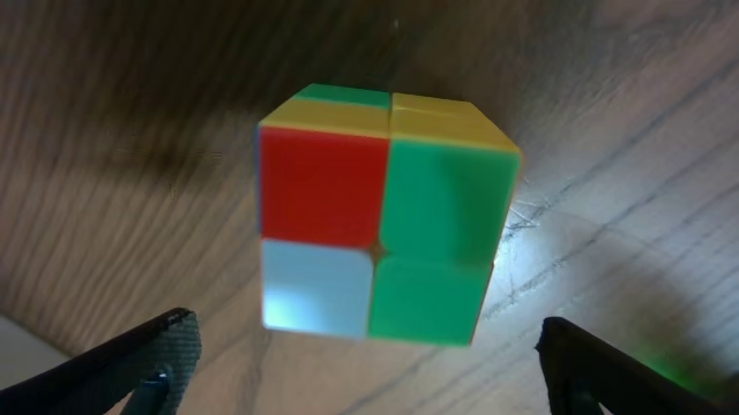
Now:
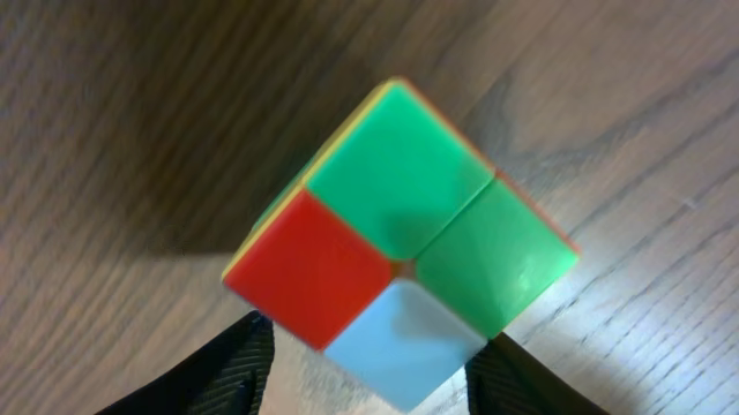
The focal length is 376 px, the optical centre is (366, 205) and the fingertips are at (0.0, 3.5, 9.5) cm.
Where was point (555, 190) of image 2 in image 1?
[645, 69]
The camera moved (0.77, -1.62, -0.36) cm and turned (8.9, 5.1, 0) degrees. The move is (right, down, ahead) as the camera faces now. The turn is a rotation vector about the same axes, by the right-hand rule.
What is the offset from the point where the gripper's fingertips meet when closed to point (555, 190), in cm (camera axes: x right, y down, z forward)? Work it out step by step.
In image 1: (645, 69)
Lens distortion: small
Without the rotation = (645, 69) rotated by (-8.9, -5.1, 0) degrees = (586, 138)
Shift in y = 138 - 190 = -52 px
Pixels from centre = 138 - 205 = -67 px
Depth = (focal length × move down - pixels from centre × move ahead) / shift = (376 × (-1.62) - (-67) × (-0.36)) / (-52) = (-609.12 - 24.12) / (-52) = -633.24 / (-52) = 12.2 cm
Right of the camera = (x - centre x) × depth / focal length = (555 - 366) × 12.2 / 376 = 6.1 cm
Down from the camera = (y - centre y) × depth / focal length = (190 - 205) × 12.2 / 376 = -0.5 cm
Offset = (right, down, depth) - fingertips = (6.1, -0.5, 12.2) - (0.0, 3.5, 9.5) = (6.1, -4.0, 2.7) cm
Between the fingers? no
